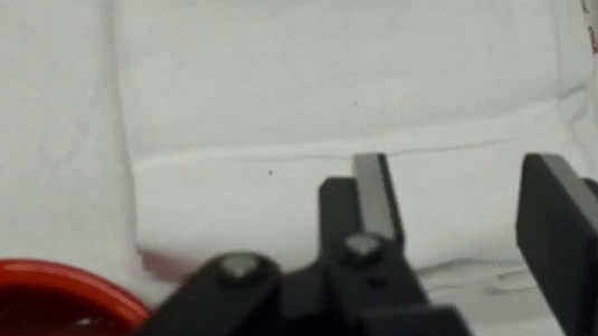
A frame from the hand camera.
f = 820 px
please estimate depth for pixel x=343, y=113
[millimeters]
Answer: 255 mm
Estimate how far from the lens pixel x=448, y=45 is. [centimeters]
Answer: 26.1 cm
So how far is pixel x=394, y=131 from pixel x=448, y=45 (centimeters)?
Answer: 3.4 cm
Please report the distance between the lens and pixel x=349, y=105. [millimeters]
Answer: 256 mm
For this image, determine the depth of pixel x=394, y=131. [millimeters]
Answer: 256 mm
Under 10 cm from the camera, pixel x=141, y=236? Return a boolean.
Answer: false
